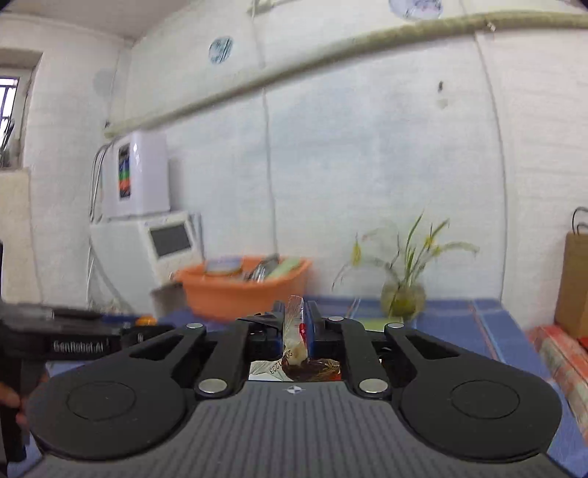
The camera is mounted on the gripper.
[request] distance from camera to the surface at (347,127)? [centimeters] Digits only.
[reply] 68.0
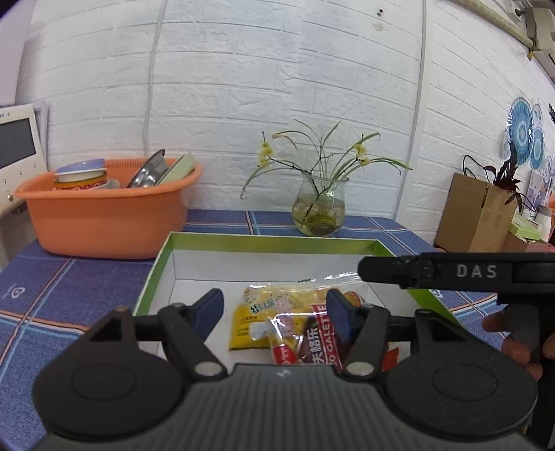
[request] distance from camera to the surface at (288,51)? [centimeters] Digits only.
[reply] 46.6
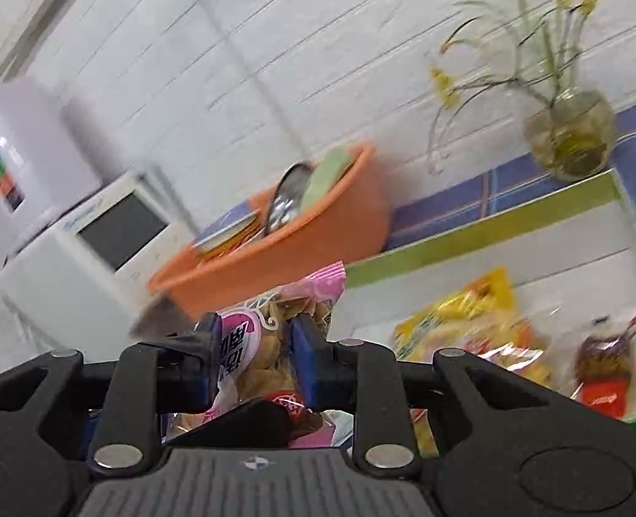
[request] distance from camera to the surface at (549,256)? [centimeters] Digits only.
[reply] 32.6
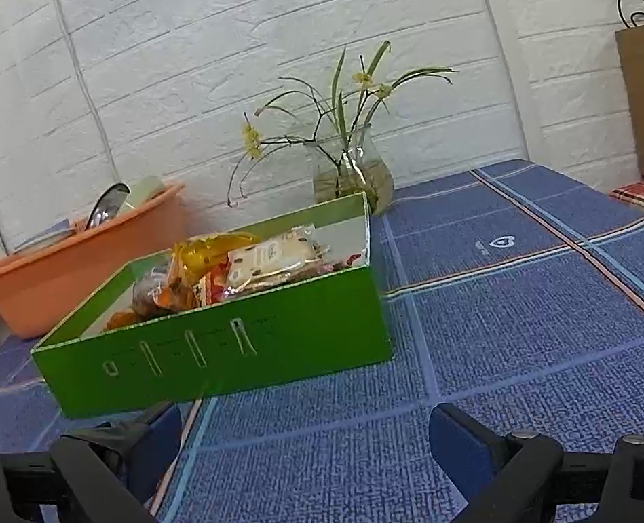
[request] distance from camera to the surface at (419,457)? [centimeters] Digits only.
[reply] 23.3
